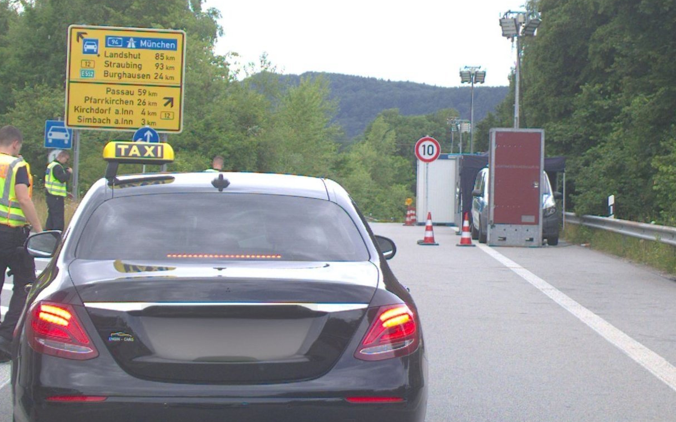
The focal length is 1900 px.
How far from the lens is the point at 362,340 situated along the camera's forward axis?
769 cm

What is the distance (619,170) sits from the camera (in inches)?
1939

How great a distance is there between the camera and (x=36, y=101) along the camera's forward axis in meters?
73.6

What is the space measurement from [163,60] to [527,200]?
47.8 feet

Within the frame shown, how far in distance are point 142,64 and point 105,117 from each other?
1.84 m

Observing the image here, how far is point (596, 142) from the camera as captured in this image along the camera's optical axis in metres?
60.4

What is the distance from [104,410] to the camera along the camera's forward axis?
758 cm

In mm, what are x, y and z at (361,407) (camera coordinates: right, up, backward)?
(91, -755, -7350)

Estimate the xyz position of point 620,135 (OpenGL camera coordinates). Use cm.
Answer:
(875, 232, -5900)

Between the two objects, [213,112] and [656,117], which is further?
[213,112]

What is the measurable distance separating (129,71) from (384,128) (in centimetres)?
1219

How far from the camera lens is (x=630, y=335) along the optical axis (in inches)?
715

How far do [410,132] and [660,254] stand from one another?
9875 millimetres

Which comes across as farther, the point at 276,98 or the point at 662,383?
the point at 276,98

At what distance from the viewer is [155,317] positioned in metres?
7.76

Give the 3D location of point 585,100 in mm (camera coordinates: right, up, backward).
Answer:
(8108, 3605, -62243)

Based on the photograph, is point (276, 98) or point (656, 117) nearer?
point (656, 117)

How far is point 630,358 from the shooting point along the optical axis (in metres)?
15.7

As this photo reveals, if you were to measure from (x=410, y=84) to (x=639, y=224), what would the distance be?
6966mm

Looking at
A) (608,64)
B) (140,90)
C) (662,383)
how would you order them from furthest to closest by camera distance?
(608,64) → (140,90) → (662,383)

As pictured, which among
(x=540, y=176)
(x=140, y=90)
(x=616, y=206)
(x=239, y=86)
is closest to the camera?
(x=540, y=176)

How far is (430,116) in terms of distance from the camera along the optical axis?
44.0m

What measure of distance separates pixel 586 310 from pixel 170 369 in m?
14.3
